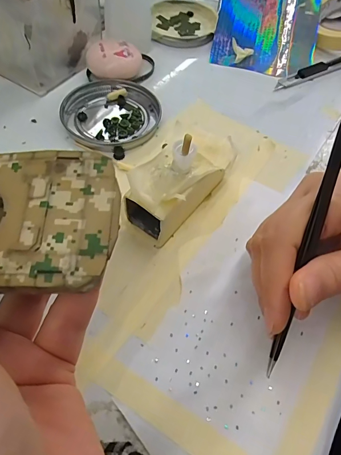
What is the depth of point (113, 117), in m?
0.277
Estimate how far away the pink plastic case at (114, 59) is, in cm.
30.6
